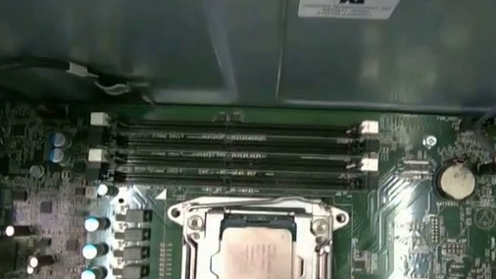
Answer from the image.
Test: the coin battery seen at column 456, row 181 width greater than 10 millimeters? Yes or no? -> Yes
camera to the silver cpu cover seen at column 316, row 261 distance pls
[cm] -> The distance between the lens and the silver cpu cover seen at column 316, row 261 is 21.5 centimeters.
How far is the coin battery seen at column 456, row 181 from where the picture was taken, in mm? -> The coin battery seen at column 456, row 181 is at a depth of 221 millimeters.
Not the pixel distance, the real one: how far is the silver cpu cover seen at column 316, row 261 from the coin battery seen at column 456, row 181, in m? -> Between the silver cpu cover seen at column 316, row 261 and the coin battery seen at column 456, row 181, the distance is 0.092 meters.
